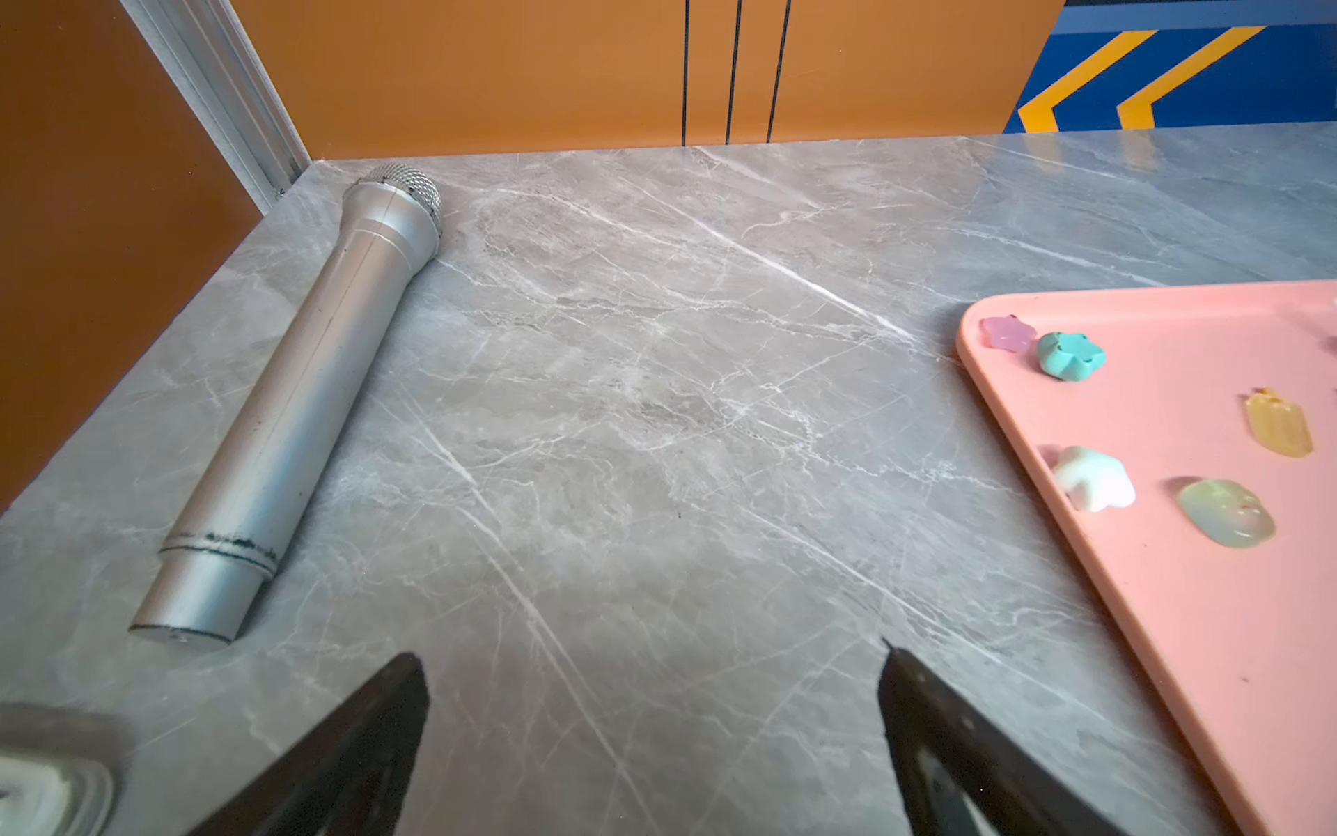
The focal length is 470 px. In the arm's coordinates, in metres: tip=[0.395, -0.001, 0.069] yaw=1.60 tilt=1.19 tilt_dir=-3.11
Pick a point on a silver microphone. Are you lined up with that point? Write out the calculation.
Silver microphone: pixel (225, 544)
Going straight down, the gripper lands at: (656, 729)
Error right in the image ≈ -0.135 m
Error up in the image ≈ 0.042 m
Image right, in the arm's axes = (cos(yaw), sin(yaw)) = (cos(1.60), sin(1.60)) = (-0.029, 1.000)
Image up, in the arm's axes = (-sin(yaw), cos(yaw)) = (-1.000, -0.029)
Move = error right × image right + error up × image up = -0.135 × (-0.029, 1.000) + 0.042 × (-1.000, -0.029) = (-0.038, -0.136) m
New position = tip + move = (0.395, -0.001) + (-0.038, -0.136) = (0.357, -0.137) m
Distance to move = √((-0.038)² + (-0.136)²) = 0.141 m
Lined up (within 0.02 m)? 0.141 ≥ 0.02, so no
